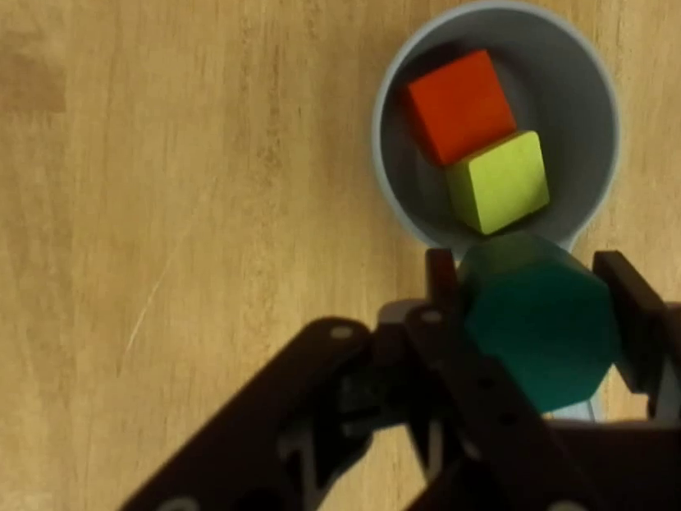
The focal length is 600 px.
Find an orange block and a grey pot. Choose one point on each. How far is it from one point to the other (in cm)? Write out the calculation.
Orange block: pixel (461, 107), depth ≈ 22.0 cm
Grey pot: pixel (576, 109), depth ≈ 22.5 cm
Offset across the image ≈ 4.3 cm
Depth offset = 22.5 − 22.0 = 0.5 cm
Straight-line distance = √(offset across the image² + depth offset²) = √(4.3² + 0.5²) = 4.3 cm
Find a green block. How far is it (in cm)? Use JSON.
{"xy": [542, 322], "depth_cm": 14.4}
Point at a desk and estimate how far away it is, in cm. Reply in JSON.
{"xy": [134, 247], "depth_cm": 23.3}
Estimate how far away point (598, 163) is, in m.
0.21
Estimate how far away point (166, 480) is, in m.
0.08
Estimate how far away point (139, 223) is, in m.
0.23
